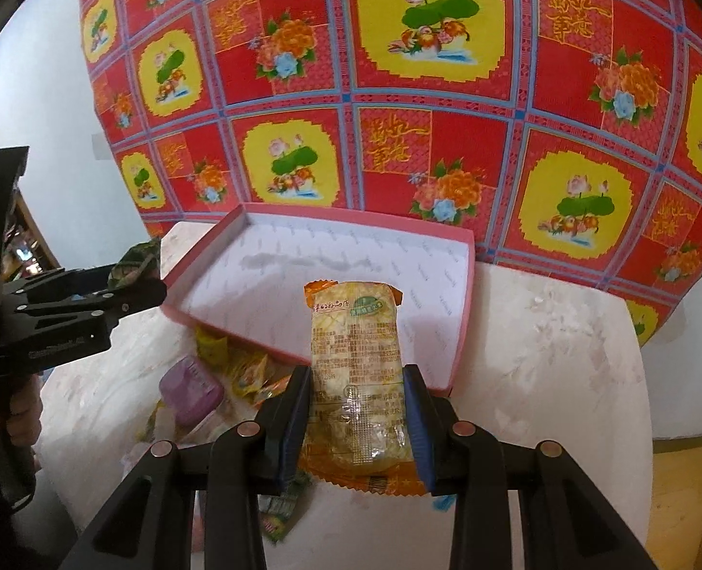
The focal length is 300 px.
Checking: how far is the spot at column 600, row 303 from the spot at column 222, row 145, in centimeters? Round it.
46 cm
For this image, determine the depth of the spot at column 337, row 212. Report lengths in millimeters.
I'd estimate 320 mm.
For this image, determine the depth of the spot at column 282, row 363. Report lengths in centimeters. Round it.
The depth is 20 cm.
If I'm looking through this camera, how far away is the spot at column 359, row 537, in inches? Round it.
Roughly 5 in from the viewpoint.
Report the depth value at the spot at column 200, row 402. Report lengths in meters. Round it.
The camera is 0.18 m from the spot at column 200, row 402.
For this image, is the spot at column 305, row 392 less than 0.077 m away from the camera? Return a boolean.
False
